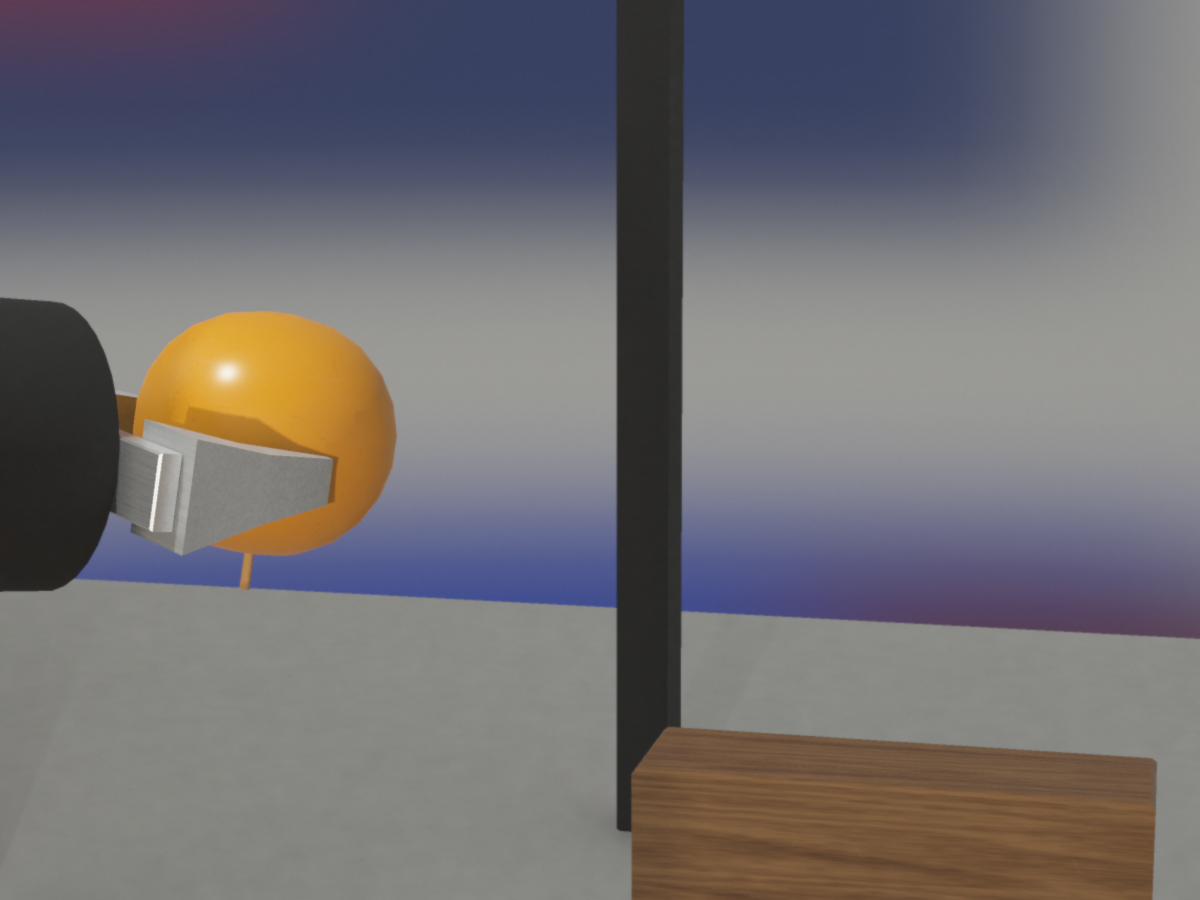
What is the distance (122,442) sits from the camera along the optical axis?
0.537 metres

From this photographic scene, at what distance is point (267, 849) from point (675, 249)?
3.364 ft

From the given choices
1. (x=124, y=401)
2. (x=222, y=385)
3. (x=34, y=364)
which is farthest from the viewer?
(x=124, y=401)

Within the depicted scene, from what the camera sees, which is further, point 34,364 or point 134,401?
point 134,401

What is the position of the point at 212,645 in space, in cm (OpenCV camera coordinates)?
(-73.6, 37.2, 453.4)

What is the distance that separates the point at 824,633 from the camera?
462.0 cm

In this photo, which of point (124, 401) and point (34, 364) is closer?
point (34, 364)

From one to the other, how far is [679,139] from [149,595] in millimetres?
2056

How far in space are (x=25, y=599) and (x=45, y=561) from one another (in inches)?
177.59

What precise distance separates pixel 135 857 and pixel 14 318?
9.587 feet

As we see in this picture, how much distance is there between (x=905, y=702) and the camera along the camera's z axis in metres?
4.133

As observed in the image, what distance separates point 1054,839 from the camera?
5.773ft

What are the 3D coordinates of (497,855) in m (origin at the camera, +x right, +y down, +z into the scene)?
(-0.144, 0.570, 3.354)

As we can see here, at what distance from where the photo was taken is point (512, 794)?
11.903ft

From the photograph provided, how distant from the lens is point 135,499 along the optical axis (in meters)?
0.532

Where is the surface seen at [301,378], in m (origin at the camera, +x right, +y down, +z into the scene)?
(-0.072, -0.017, 0.575)

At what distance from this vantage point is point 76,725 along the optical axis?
157.51 inches

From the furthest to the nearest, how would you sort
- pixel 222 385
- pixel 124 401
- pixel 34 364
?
pixel 124 401 > pixel 222 385 > pixel 34 364

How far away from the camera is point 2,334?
52.9 centimetres

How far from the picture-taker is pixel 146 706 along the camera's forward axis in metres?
4.115

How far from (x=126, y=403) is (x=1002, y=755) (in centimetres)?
134.5

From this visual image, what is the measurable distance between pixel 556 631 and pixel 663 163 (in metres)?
1.560

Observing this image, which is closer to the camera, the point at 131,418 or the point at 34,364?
the point at 34,364
